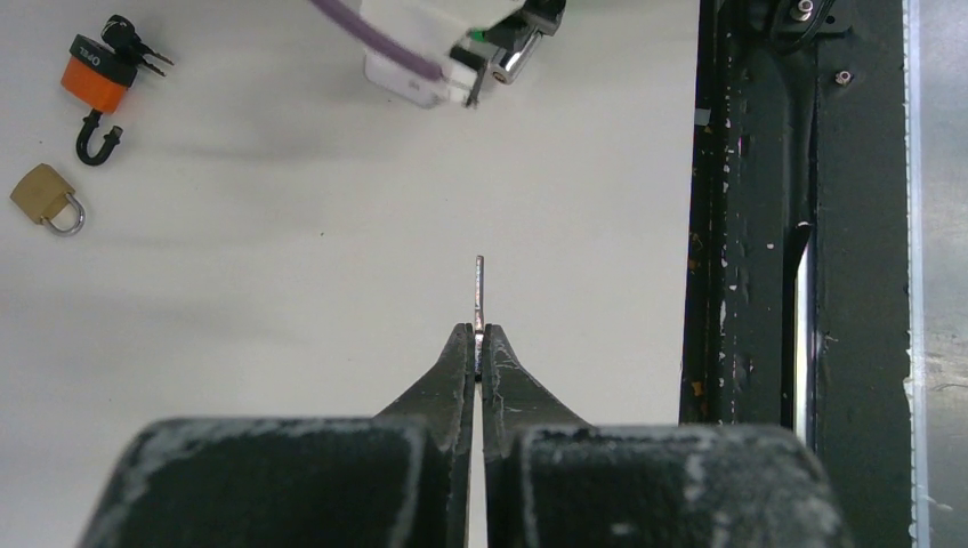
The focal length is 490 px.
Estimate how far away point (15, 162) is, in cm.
38.9
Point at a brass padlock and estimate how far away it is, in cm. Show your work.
Position in the image: (41, 194)
Opposite edges: (25, 176), (79, 231)
Size in pixels = √((79 − 25)² + (231 − 176)²) = 77 px
Actual size ≈ 5.8 cm
Distance from the camera = focal length × actual size / size in pixels = 490 × 5.8 / 77 = 36.9 cm
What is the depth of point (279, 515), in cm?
3.0
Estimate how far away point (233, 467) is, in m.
0.03
